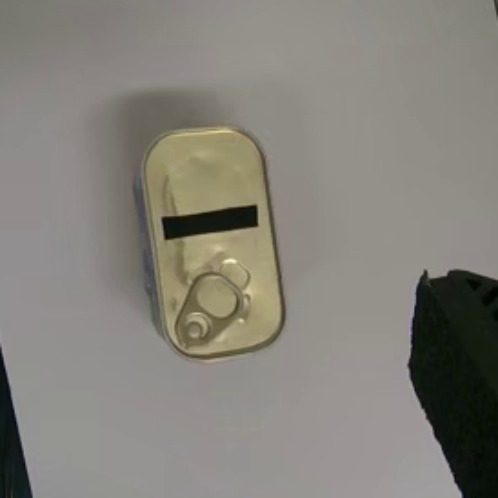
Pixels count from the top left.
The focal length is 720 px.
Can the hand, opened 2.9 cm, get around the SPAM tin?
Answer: no
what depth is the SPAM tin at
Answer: around 31.6 cm
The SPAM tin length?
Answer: around 10.1 cm
